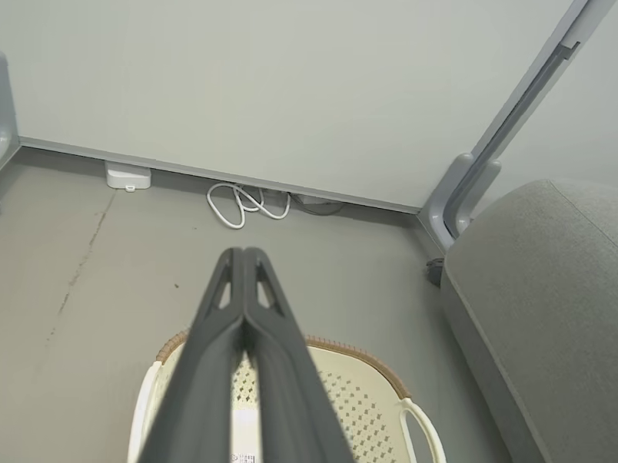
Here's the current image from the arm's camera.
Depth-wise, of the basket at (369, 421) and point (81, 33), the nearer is the basket at (369, 421).
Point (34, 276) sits 537 millimetres from the camera.
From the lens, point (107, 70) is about 616 millimetres away.
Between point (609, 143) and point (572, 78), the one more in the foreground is point (572, 78).
